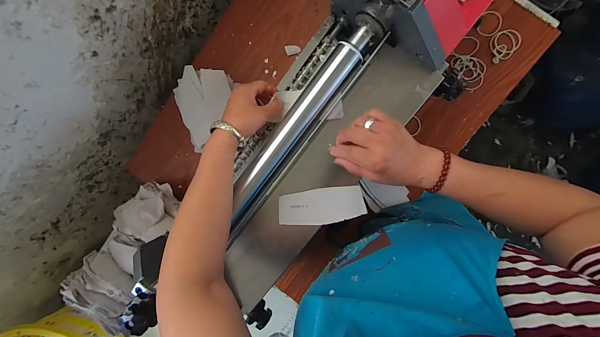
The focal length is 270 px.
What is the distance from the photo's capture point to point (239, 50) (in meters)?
0.62

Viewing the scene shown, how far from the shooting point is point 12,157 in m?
0.51

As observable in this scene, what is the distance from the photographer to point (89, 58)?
0.52 metres

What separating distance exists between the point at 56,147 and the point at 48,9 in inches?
11.81

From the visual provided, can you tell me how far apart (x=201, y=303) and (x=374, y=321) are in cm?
18.5

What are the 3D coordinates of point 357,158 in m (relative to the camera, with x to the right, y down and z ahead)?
(0.076, -0.013, 0.351)

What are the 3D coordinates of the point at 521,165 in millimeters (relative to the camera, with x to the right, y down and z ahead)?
(1050, -15, 1259)

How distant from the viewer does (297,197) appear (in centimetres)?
43.4

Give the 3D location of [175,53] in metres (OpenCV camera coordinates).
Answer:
(-0.335, -0.310, 0.717)

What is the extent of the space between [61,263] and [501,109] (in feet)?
6.00

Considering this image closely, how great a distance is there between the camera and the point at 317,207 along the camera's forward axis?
433mm

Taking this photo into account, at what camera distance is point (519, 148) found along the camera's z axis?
1.24m

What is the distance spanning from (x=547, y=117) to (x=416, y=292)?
1345mm

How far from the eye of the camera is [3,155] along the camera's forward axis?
49.4cm

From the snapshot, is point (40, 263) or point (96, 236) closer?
point (40, 263)

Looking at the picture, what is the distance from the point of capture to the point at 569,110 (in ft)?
3.47

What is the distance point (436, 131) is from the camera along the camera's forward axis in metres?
0.58

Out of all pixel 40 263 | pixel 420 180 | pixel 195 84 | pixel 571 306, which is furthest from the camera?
pixel 40 263

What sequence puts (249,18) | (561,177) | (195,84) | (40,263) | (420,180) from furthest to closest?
(561,177) > (40,263) > (249,18) > (195,84) > (420,180)

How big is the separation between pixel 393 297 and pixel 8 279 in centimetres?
97.4

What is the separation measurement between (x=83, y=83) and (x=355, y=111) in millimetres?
550

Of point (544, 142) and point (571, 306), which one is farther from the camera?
point (544, 142)

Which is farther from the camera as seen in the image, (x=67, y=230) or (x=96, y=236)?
(x=96, y=236)
